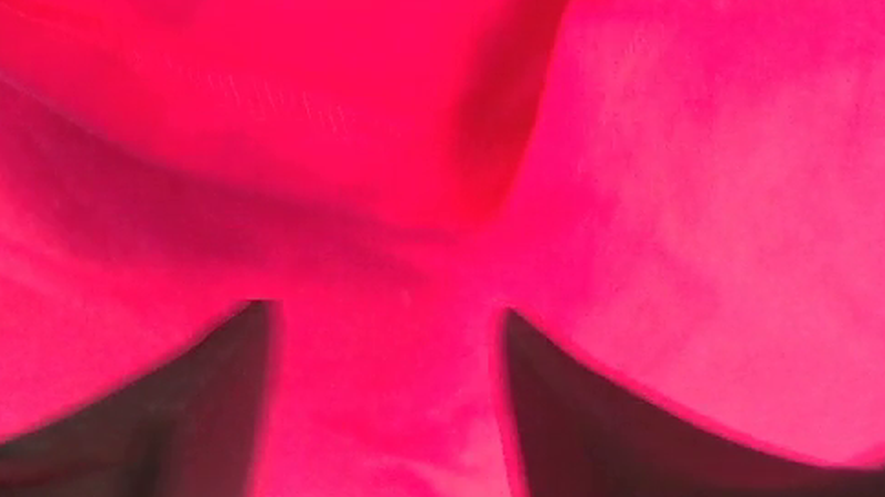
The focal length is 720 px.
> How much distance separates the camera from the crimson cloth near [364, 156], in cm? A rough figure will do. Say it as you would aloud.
Fifteen centimetres
